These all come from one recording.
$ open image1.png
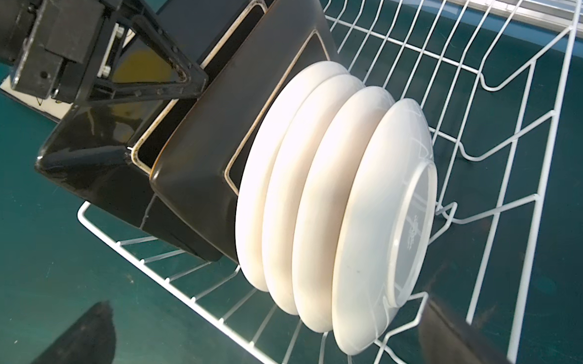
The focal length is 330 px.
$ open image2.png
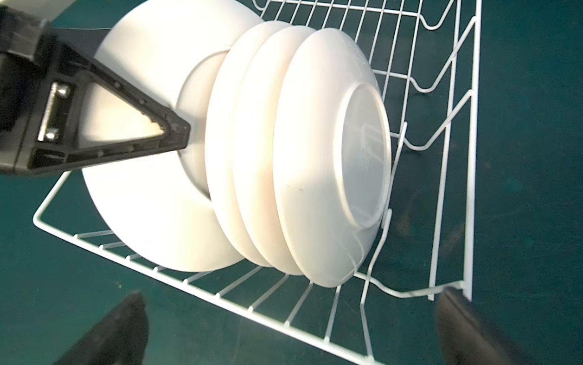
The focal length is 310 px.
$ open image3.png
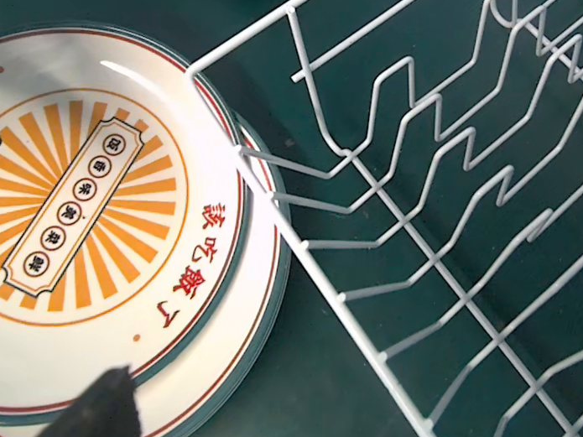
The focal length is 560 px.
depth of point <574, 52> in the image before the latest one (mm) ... 382
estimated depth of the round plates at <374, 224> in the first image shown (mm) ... 228
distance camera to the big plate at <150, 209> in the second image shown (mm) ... 199
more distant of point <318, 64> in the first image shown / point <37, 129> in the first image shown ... point <37, 129> in the first image shown
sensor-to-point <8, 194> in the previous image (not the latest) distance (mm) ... 419
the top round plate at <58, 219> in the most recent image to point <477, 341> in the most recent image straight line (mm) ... 256
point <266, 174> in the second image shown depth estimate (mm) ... 201
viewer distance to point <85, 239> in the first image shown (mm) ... 387
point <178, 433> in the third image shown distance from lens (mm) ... 331
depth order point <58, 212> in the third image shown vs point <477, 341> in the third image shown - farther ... point <58, 212> in the third image shown
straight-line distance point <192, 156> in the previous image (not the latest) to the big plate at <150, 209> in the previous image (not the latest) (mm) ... 40
